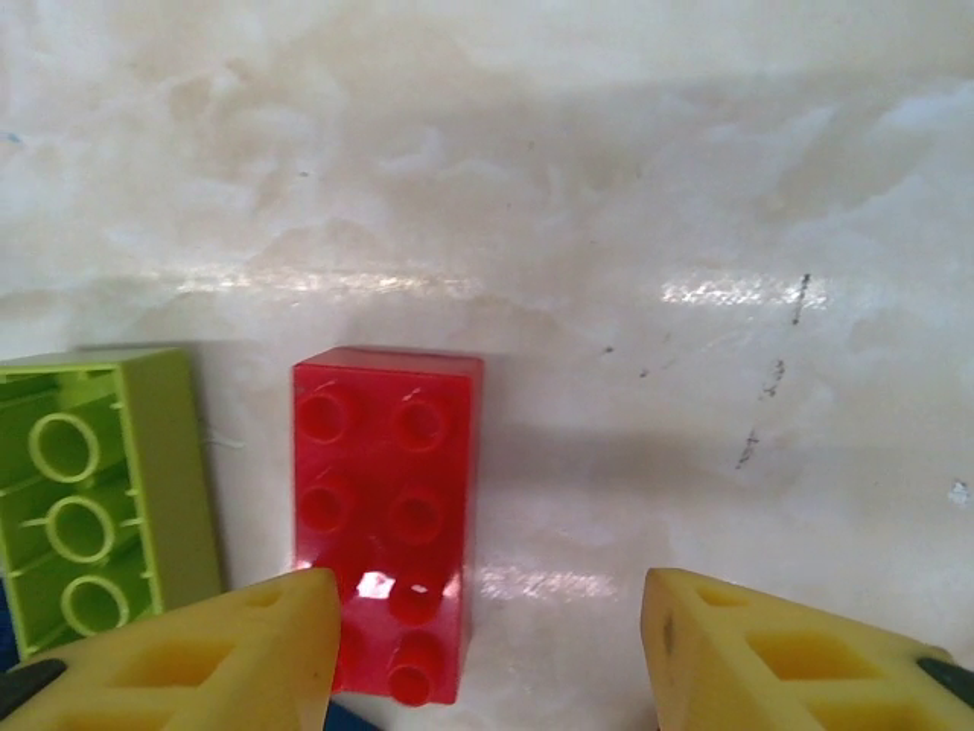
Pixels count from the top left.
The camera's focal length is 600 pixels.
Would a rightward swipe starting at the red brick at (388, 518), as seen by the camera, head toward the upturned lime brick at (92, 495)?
No.
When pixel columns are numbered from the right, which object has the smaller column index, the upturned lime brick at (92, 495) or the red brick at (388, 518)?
The red brick.
